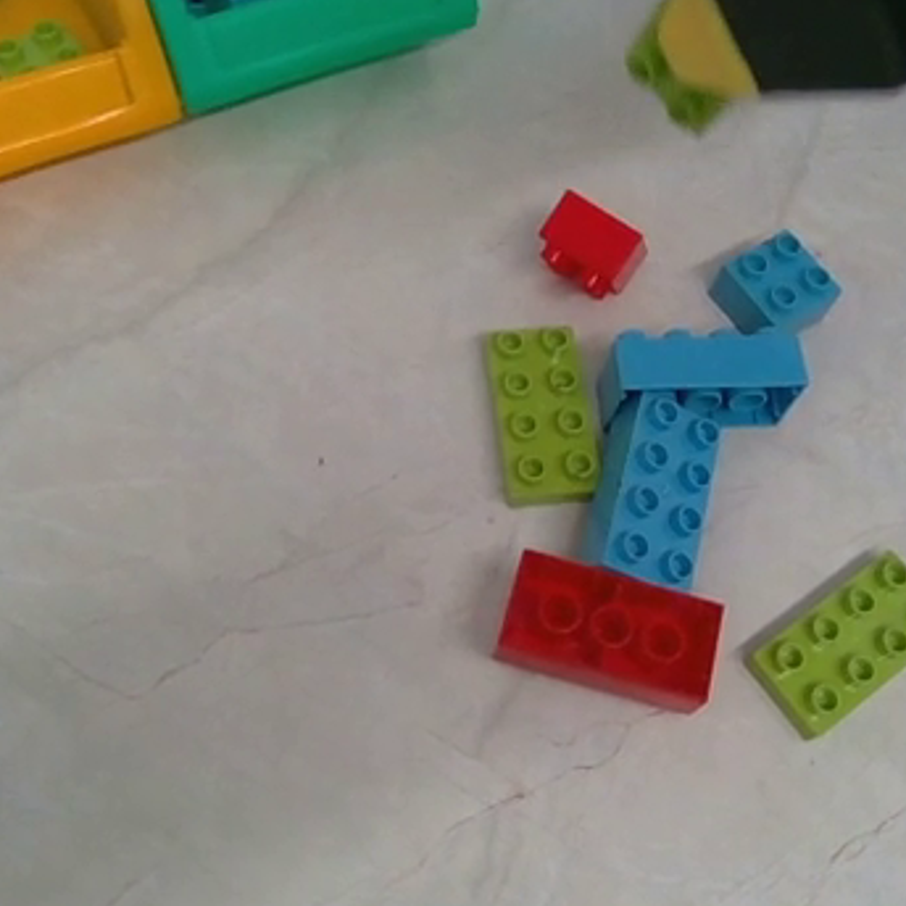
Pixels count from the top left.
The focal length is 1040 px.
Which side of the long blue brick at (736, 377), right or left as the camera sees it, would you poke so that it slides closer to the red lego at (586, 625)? right
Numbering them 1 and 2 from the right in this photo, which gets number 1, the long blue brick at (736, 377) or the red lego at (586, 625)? the long blue brick
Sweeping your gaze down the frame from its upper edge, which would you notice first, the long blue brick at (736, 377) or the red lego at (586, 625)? the long blue brick
